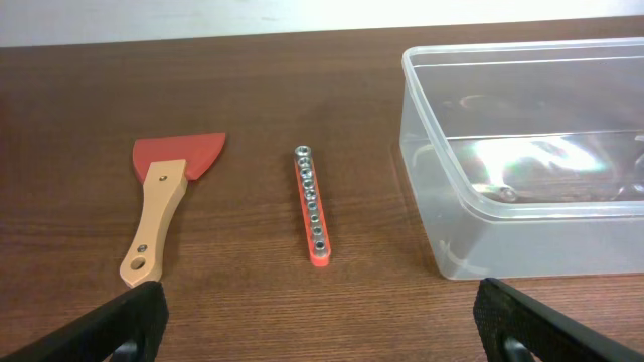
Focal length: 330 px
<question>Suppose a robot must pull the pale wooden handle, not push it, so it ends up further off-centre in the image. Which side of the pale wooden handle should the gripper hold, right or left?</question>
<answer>Left.</answer>
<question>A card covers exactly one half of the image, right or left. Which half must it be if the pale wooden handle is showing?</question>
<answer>Right.</answer>
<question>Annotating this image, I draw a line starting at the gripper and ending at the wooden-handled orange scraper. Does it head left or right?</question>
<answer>Left.</answer>
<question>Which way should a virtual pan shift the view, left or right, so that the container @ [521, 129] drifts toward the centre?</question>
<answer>Right.</answer>
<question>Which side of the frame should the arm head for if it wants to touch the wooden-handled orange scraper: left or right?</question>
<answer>Left.</answer>
